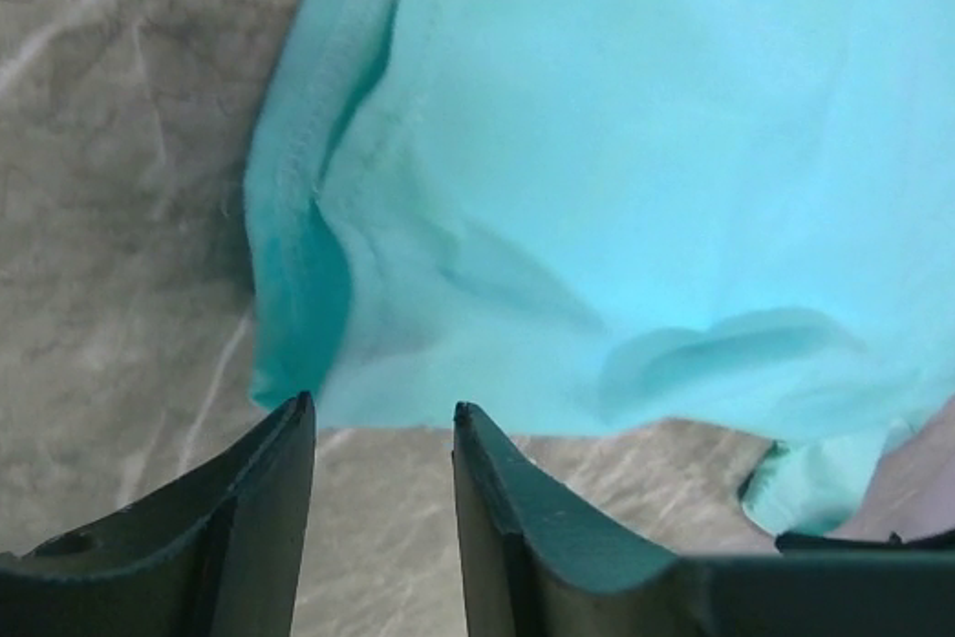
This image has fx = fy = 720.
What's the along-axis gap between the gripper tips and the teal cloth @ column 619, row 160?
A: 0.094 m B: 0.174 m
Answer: A: 0.094 m
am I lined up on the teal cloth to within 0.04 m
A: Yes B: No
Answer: B: No
